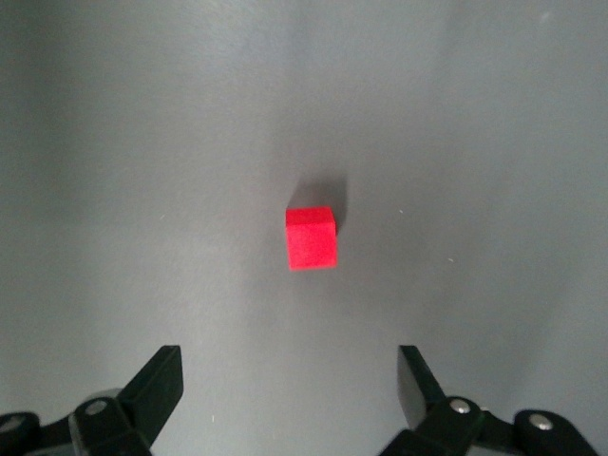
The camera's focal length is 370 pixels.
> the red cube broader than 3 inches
No.
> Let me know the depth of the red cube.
9.8 inches.
